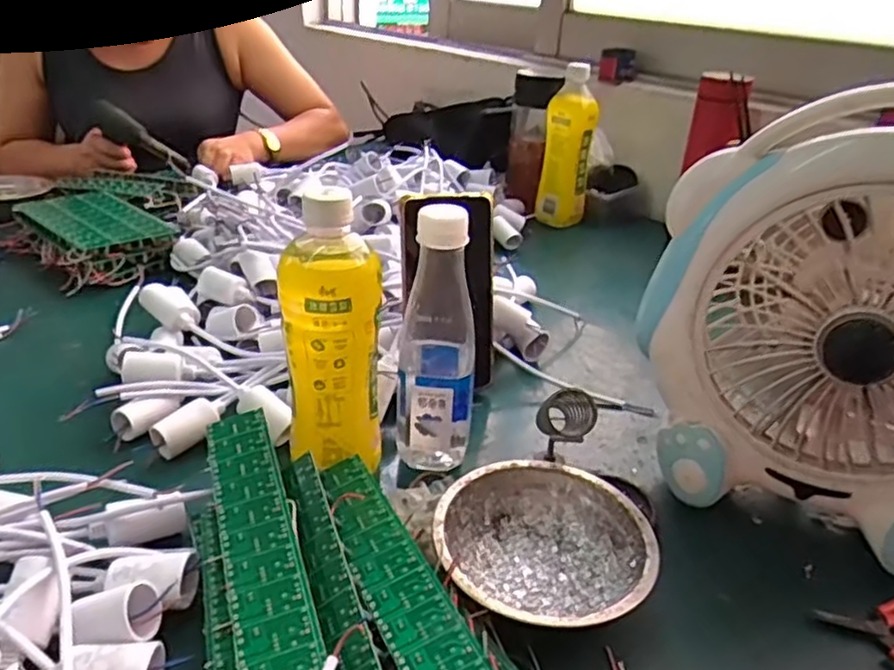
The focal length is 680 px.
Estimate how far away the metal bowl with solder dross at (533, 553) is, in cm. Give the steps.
Edges: (433, 543), (659, 543)
Actual size ≈ 13.5 cm
Apparent size = 659 - 433 = 226 px
Depth = focal length · actual size / apparent size = 680 · 13.5 / 226 = 40.6 cm
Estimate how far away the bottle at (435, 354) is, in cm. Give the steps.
Edges: (441, 204), (432, 471)
Actual size ≈ 19.0 cm
Apparent size = √((441 - 432)² + (471 - 204)²) = 267 px
Depth = focal length · actual size / apparent size = 680 · 19.0 / 267 = 48.4 cm
